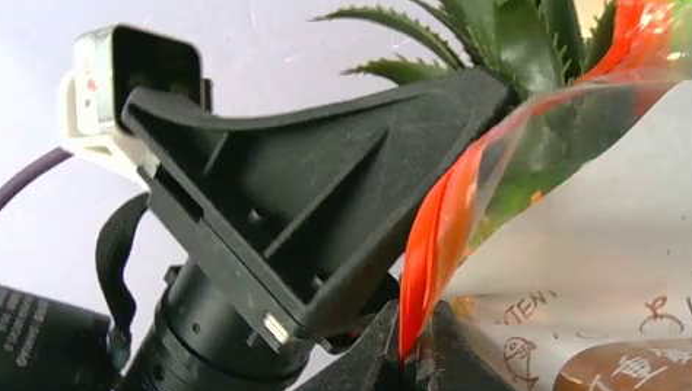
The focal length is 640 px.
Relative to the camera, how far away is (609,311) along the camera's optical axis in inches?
6.04

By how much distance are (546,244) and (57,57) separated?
1.688 ft

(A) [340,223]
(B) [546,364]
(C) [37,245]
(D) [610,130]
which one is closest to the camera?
(B) [546,364]

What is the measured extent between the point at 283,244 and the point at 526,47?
86mm

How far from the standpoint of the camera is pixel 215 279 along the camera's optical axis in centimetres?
19.9

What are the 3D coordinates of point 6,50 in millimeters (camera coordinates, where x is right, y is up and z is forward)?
(-267, 115, 561)

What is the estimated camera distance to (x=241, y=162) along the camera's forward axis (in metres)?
0.198

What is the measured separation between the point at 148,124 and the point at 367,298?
8.9 centimetres

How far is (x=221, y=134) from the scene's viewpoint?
0.197 metres

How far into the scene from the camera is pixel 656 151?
156 millimetres

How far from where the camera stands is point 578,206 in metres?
0.154

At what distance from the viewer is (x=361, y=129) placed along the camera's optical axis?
0.179 metres

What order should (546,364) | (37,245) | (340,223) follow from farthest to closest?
(37,245)
(340,223)
(546,364)

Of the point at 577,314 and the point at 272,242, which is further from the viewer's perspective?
the point at 272,242

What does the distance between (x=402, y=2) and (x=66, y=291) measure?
1.318 ft

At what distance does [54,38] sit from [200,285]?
1.363 ft

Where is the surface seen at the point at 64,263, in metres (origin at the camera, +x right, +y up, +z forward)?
(-0.249, -0.063, 0.610)

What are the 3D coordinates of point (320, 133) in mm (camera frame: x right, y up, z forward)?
(-6, 17, 186)

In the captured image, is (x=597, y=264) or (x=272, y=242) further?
(x=272, y=242)

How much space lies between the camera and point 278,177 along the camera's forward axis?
0.193 meters

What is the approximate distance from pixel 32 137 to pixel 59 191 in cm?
4.9

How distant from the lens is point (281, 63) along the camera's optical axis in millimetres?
584

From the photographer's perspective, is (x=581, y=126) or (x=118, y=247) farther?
(x=118, y=247)
